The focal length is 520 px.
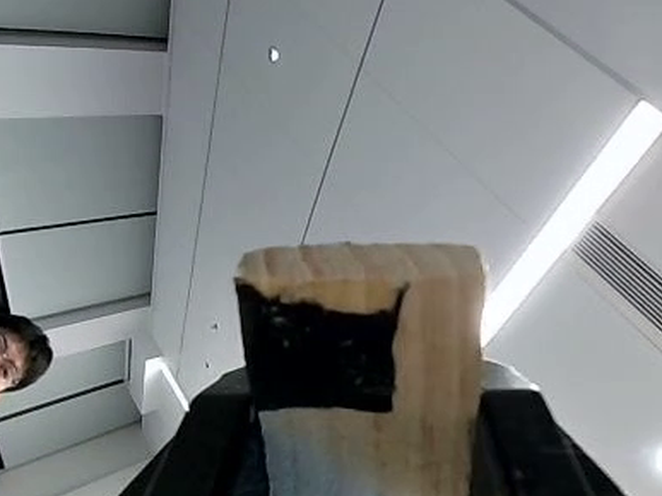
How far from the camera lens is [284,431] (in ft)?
0.24

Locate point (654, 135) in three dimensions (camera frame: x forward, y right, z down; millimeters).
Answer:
(1475, 898, -306)

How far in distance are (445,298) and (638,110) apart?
5.603ft

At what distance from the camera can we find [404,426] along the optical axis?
0.07m

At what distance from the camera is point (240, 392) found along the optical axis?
7.7 cm

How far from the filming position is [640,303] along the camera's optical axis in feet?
5.06

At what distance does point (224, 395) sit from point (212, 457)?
0.041 feet

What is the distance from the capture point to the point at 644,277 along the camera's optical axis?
1.53m

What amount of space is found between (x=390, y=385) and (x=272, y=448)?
0.02 metres

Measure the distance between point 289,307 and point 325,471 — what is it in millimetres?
27

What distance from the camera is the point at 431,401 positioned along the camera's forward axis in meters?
0.07

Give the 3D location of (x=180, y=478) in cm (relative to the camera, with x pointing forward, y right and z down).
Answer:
(6.2, -1.9, 2.9)

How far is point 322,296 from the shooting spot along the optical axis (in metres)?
0.07

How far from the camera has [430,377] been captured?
7.0 cm

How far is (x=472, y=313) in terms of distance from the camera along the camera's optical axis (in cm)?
6.8

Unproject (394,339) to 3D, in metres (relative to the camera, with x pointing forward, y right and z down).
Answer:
(0.068, 0.009, 0.012)
